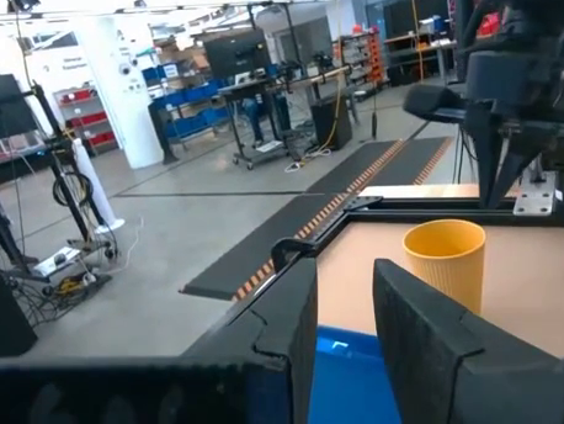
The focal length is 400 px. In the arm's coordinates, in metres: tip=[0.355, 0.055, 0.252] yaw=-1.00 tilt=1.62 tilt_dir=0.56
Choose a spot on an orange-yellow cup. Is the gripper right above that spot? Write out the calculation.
Orange-yellow cup: at (446, 240)
Where the gripper would land: below the image
Offset right in the image ~ 0.119 m
Offset up in the image ~ 0.311 m
Image right, in the arm's axes = (cos(yaw), sin(yaw)) = (cos(-1.00), sin(-1.00)) = (0.540, -0.841)
Image up, in the arm's axes = (-sin(yaw), cos(yaw)) = (0.841, 0.540)
Move = offset right * image right + offset up * image up = 0.119 * (0.540, -0.841) + 0.311 * (0.841, 0.540) = (0.326, 0.068) m
Goal = tip + move = (0.355, 0.055) + (0.326, 0.068) = (0.681, 0.123) m
Length of the move = sqrt(0.326**2 + 0.068**2) = 0.333 m
Lined up (within 0.02 m)? 0.333 >= 0.02, so no
